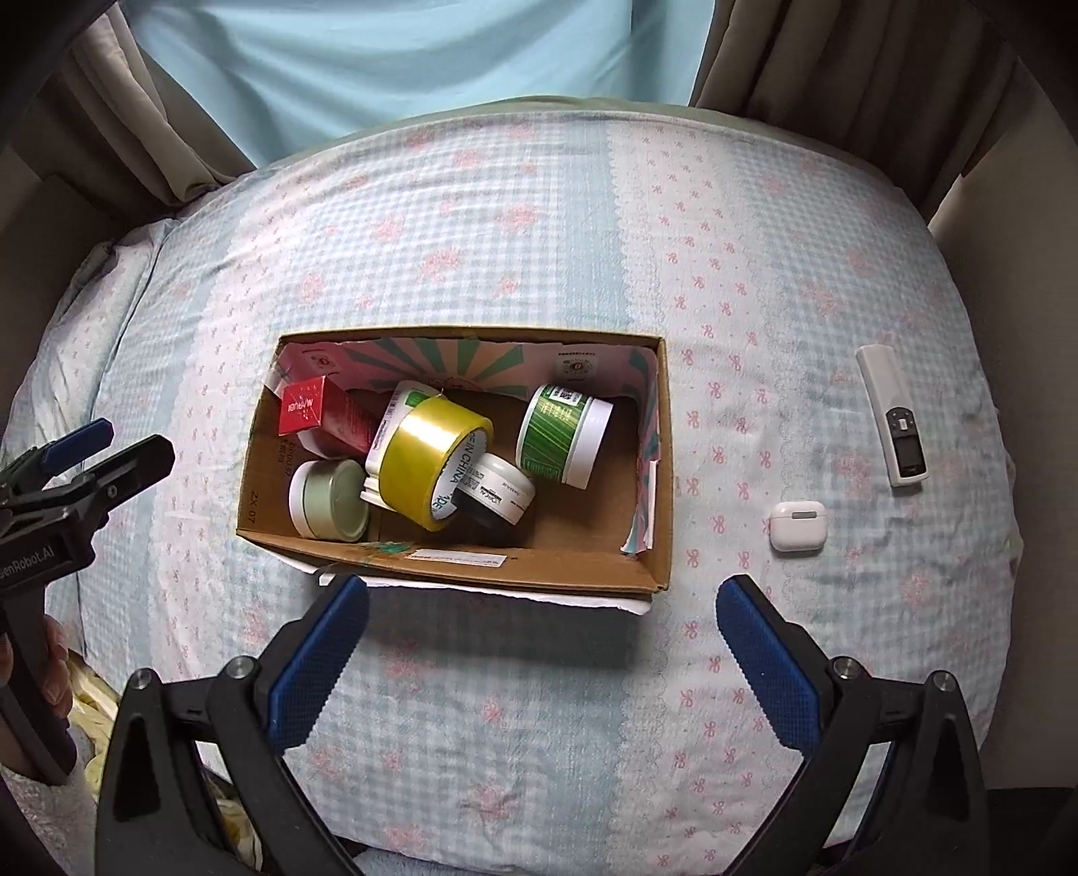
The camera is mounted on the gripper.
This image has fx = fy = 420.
(1) Wiping the photo from its right edge toward its left edge, which gets reached sooner, the green-striped jar at (562, 434) or the white remote?
a. the green-striped jar
b. the white remote
Solution: b
(2) On which side should I place a label so it stays clear of the red carton at (303, 407), right or left?
a. right
b. left
Solution: a
(3) The white remote would fall on which page of a book spread, left or right, if the image is printed as-is?
a. left
b. right
Solution: b
(4) If a hook dragged the red carton at (303, 407) horizontally until it reached the nearer side edge of the picture, would it move right or left?
a. right
b. left
Solution: b
(5) From the middle of the image, which direction, left or right, should a sideways sweep go so that it meets the white earbud case at (798, 527) on its way to the border?
a. left
b. right
Solution: b
